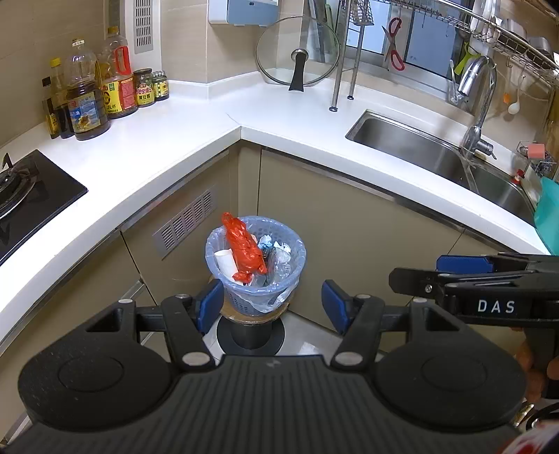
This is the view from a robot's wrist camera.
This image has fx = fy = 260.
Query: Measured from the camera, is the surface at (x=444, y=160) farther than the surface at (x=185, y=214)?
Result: Yes.
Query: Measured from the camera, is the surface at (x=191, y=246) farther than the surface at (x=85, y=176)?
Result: Yes.
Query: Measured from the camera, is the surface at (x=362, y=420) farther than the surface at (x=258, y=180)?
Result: No.
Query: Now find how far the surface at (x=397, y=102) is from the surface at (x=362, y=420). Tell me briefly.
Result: Around 1090 millimetres.
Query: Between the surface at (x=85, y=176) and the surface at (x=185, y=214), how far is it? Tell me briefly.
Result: That's roughly 249 millimetres.
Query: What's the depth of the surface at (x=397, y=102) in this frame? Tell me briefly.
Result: It's roughly 880 millimetres from the lens.
